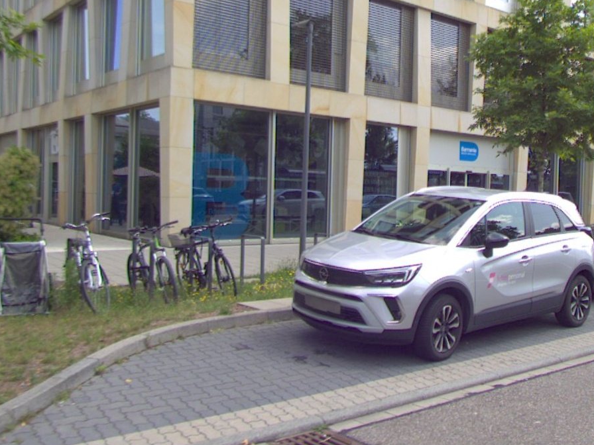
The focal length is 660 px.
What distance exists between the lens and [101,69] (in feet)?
67.1

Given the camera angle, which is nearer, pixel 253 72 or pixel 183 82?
pixel 183 82

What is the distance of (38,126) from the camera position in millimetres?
25756

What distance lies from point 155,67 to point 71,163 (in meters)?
7.57

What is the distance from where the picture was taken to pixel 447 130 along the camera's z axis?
21.9 m

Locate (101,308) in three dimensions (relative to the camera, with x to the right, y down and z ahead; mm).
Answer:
(-2166, 928, 7658)

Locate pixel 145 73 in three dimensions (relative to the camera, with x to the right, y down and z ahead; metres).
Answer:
(-3.78, -3.62, 16.93)

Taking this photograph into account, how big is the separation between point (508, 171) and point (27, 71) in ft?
63.1

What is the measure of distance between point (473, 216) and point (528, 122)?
8241 millimetres

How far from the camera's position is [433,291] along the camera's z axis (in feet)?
19.8

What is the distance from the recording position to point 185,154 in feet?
53.2

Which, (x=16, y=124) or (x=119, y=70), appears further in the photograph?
(x=16, y=124)

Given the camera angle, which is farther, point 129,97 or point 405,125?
point 405,125

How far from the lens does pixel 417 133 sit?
67.8ft

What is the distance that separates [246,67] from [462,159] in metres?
8.92

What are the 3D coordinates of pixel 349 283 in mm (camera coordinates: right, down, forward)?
(496, 543, 6171)

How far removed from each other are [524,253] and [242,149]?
18.0 m

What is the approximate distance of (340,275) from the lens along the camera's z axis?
6.24 meters

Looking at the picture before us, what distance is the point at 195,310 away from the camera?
758cm

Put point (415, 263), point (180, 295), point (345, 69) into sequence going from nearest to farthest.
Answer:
point (415, 263) → point (180, 295) → point (345, 69)

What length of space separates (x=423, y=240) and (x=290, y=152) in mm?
18842

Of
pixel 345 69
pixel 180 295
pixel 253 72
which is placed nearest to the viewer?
pixel 180 295

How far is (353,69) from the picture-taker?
1914 centimetres
